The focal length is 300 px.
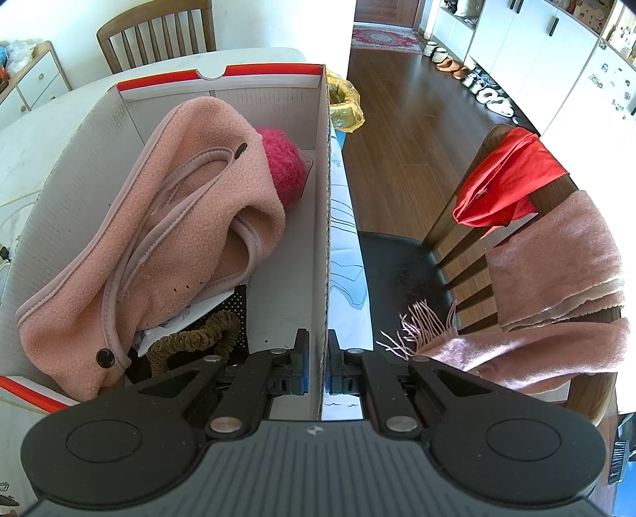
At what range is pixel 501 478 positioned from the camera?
0.107 ft

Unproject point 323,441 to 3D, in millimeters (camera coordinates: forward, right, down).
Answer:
(51, 1, 36)

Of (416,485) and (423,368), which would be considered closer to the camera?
(416,485)

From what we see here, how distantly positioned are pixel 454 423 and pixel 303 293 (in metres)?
0.17

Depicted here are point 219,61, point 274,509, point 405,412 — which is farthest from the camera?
point 219,61

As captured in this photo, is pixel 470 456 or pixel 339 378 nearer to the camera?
pixel 470 456

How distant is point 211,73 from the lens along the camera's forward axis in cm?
44.9

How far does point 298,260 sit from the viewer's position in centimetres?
23.5

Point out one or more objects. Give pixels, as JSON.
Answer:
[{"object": "nubbly pink fleece bag", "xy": [157, 222]}, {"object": "fuzzy magenta pompom", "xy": [286, 166]}, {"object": "red shoebox", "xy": [324, 222]}]

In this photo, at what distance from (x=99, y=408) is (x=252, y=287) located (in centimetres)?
17.8

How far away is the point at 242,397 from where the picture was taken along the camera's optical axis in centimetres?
6.6

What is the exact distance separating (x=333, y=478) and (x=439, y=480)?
0.02 metres

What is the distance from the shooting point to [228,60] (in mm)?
472

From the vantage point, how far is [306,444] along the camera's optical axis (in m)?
0.05

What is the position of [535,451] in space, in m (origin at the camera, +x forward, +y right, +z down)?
(0.036, 0.042, 0.037)

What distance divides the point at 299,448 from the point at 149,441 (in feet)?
0.10

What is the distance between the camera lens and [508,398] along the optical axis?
5.5cm

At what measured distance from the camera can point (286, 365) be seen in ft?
0.32
